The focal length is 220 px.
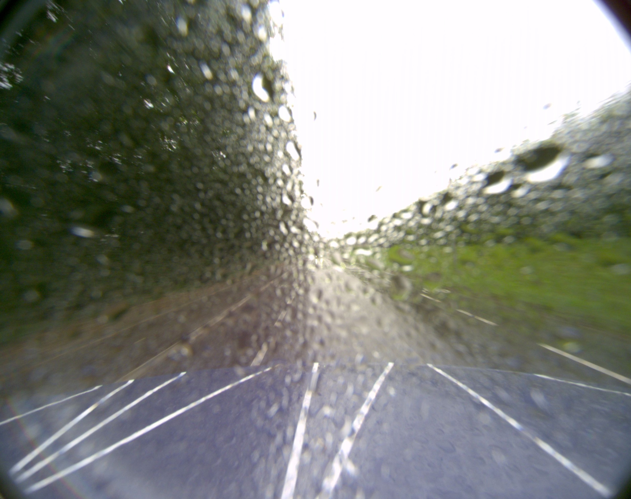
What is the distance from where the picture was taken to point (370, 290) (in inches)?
347

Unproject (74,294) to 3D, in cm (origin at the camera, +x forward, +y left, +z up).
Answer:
(447, 488, -86)

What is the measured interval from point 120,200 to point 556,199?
488 inches

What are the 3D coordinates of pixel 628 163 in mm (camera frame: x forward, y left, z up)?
(5607, -7888, 2231)

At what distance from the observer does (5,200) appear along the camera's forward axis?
341 centimetres

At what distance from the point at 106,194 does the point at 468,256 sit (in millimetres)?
12620

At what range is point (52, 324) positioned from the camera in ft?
14.5

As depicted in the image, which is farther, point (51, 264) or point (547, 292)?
point (547, 292)

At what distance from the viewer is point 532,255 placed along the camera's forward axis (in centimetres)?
742

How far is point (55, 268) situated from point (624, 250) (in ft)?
41.4

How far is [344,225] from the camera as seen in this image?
4907cm

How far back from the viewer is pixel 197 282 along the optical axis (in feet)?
32.0

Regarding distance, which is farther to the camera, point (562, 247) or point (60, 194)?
point (562, 247)

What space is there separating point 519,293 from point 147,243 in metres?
10.2

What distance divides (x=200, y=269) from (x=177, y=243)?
1463mm

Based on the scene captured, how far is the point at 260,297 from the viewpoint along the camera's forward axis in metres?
8.21

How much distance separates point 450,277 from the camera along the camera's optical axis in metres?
9.09

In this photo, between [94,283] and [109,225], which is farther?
[94,283]

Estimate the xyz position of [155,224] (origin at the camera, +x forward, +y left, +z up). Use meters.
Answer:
(5.71, 4.16, 0.71)

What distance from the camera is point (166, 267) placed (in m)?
7.36

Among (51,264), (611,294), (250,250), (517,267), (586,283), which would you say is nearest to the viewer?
(51,264)

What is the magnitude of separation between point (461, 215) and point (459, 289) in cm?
662

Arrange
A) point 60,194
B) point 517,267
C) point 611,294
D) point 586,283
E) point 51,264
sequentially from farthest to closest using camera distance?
1. point 517,267
2. point 586,283
3. point 611,294
4. point 51,264
5. point 60,194
